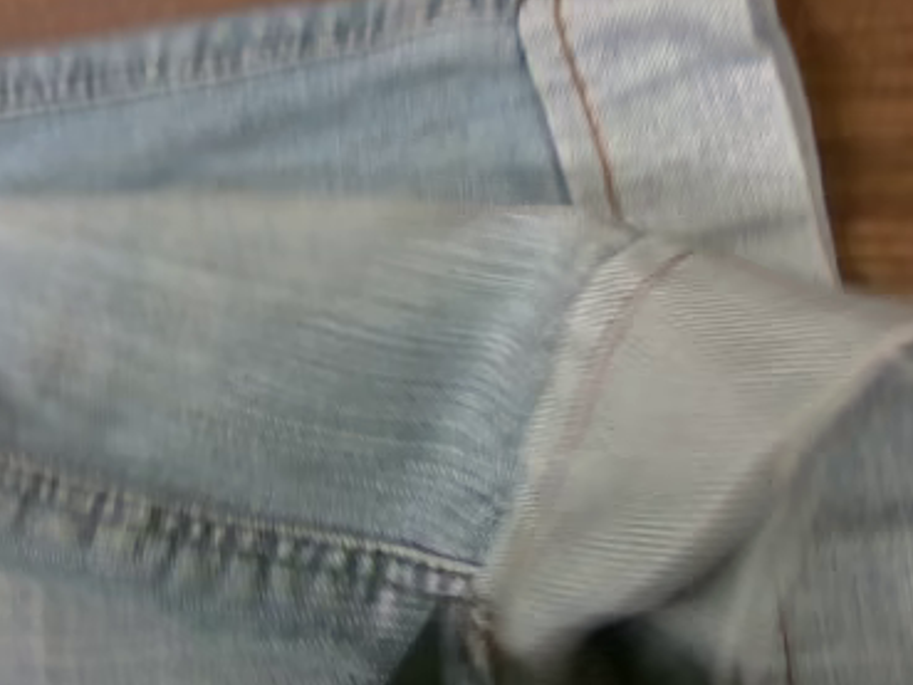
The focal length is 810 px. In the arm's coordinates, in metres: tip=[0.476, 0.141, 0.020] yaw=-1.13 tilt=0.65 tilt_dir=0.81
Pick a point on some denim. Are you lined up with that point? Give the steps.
Denim: at (305, 327)
Spot straight below the gripper: (574, 603)
Error right in the picture ≈ -0.048 m
Error up in the picture ≈ 0.045 m
Picture right, in the arm's axes = (cos(yaw), sin(yaw)) = (cos(-1.13), sin(-1.13)) = (0.427, -0.904)
Picture up, in the arm's axes = (-sin(yaw), cos(yaw)) = (0.904, 0.427)
Move = error right · picture right + error up · picture up = -0.048 · (0.427, -0.904) + 0.045 · (0.904, 0.427) = (0.020, 0.063) m
New position = tip + move = (0.476, 0.141) + (0.020, 0.063) = (0.496, 0.204) m
Distance to move = √(0.020² + 0.063²) = 0.066 m
Lined up (within 0.02 m)? 0.066 ≥ 0.02, so no
